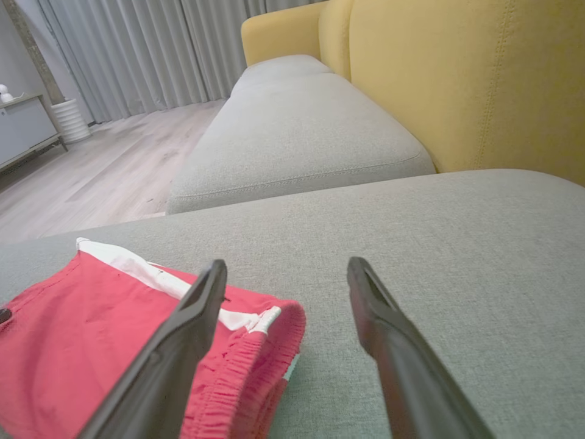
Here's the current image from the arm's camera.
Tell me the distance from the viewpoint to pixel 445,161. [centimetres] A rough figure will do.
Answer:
Roughly 59 centimetres.
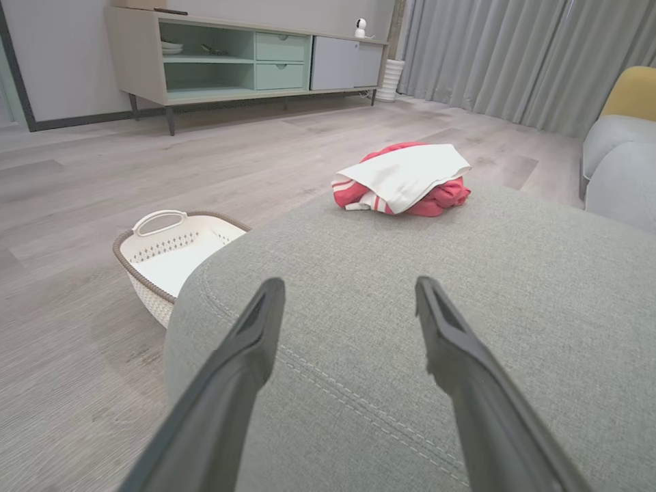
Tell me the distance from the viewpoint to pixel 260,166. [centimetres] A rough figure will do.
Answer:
Roughly 148 centimetres.
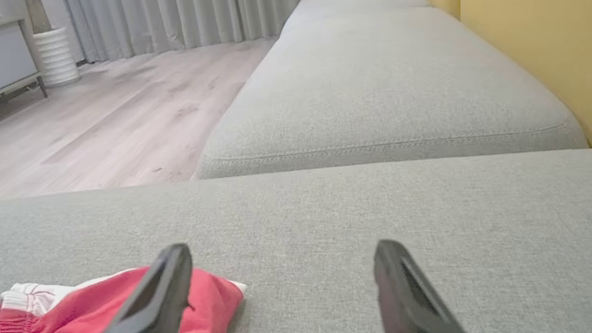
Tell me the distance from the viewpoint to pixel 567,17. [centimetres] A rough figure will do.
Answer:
Roughly 72 centimetres.
